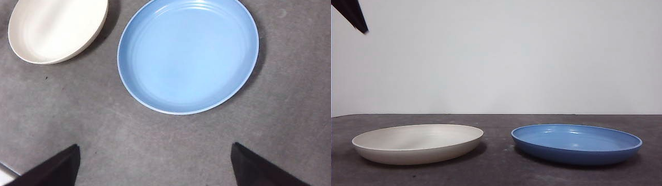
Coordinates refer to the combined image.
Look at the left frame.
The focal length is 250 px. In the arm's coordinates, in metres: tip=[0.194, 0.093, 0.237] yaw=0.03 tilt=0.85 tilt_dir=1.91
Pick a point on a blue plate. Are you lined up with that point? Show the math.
Blue plate: pixel (188, 49)
Spot straight below the gripper: (211, 184)
Error right in the picture ≈ -0.017 m
Error up in the picture ≈ 0.190 m
Picture right, in the arm's axes = (cos(yaw), sin(yaw)) = (cos(0.03), sin(0.03)) = (1.000, 0.030)
Picture up, in the arm's axes = (-sin(yaw), cos(yaw)) = (-0.030, 1.000)
Move = error right × picture right + error up × picture up = -0.017 × (1.000, 0.030) + 0.190 × (-0.030, 1.000) = (-0.023, 0.189) m
Goal = tip + move = (0.194, 0.093) + (-0.023, 0.189) = (0.171, 0.282) m
Distance to move = √((-0.023)² + 0.189²) = 0.190 m
Lined up (within 0.02 m)? 0.190 ≥ 0.02, so no
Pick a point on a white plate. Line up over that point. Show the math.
White plate: pixel (59, 12)
Spot straight below the gripper: (211, 184)
Error right in the picture ≈ -0.251 m
Error up in the picture ≈ 0.304 m
Picture right, in the arm's axes = (cos(yaw), sin(yaw)) = (cos(0.03), sin(0.03)) = (1.000, 0.030)
Picture up, in the arm's axes = (-sin(yaw), cos(yaw)) = (-0.030, 1.000)
Move = error right × picture right + error up × picture up = -0.251 × (1.000, 0.030) + 0.304 × (-0.030, 1.000) = (-0.260, 0.296) m
Goal = tip + move = (0.194, 0.093) + (-0.260, 0.296) = (-0.066, 0.389) m
Distance to move = √((-0.260)² + 0.296²) = 0.394 m
Lined up before the move (within 0.02 m)? 0.394 ≥ 0.02, so no
